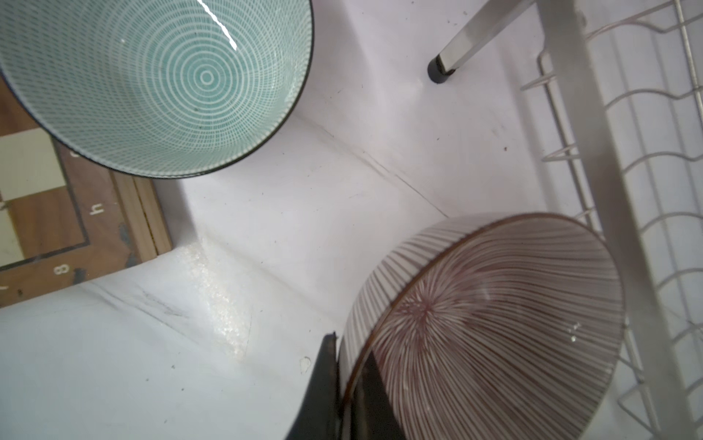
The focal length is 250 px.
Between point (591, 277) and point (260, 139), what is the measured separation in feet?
0.456

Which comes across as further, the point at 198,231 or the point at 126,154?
the point at 198,231

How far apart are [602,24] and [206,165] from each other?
29.7cm

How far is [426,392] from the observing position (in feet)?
0.404

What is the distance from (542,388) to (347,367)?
104 mm

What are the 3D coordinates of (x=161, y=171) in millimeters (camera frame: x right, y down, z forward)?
(-71, -13, 96)

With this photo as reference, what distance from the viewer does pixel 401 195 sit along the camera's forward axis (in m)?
0.171

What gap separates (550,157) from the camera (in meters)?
0.187

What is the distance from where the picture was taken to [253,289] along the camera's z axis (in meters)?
0.158

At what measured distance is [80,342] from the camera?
0.145m

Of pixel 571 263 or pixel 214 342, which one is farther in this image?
pixel 214 342

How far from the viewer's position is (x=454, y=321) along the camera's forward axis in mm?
131

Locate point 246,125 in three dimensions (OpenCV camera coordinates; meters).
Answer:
(-0.055, -0.044, 0.141)

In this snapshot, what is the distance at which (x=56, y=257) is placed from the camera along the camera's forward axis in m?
0.114

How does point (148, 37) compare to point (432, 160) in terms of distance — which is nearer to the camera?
point (148, 37)

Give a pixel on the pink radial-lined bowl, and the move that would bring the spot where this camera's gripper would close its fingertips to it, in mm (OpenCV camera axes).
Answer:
(494, 323), offset (78, 4, 30)

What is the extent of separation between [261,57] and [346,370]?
15.5 centimetres

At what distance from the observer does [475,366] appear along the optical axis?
0.127 meters
